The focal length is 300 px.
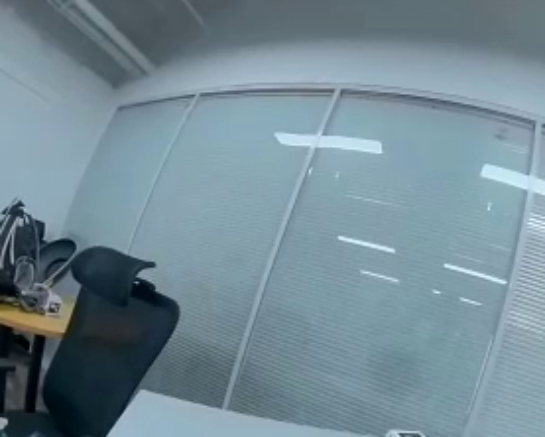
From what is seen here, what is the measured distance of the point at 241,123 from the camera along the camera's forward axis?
1904mm

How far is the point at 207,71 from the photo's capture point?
2.268 meters

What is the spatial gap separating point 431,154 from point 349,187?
0.424 meters

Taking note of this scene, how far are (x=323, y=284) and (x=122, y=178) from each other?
1.686 meters

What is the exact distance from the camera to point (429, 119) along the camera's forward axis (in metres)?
1.420

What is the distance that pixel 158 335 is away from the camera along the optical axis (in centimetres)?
79.5

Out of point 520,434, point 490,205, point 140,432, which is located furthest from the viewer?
point 490,205

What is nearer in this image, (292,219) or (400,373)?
(400,373)

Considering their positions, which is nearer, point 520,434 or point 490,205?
point 520,434

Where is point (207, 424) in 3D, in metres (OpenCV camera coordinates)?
(-0.179, 0.472, 0.600)

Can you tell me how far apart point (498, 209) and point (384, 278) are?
0.598 m

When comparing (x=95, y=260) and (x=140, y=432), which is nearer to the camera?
(x=140, y=432)

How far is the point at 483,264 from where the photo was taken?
1.027m

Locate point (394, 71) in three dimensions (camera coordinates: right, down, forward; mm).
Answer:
(636, -865, 1635)

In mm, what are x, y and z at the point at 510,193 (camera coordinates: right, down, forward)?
(1019, -184, 1103)

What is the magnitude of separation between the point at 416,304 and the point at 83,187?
254.7 centimetres

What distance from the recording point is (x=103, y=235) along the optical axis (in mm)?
2045

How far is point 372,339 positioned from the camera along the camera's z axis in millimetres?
1082

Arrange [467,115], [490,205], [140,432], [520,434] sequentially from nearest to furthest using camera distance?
[140,432] → [520,434] → [490,205] → [467,115]

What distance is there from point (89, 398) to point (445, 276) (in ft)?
4.432

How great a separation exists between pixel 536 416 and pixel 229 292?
1.484 meters

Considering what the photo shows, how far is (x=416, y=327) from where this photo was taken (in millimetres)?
1031

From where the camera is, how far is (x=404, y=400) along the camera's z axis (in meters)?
0.921
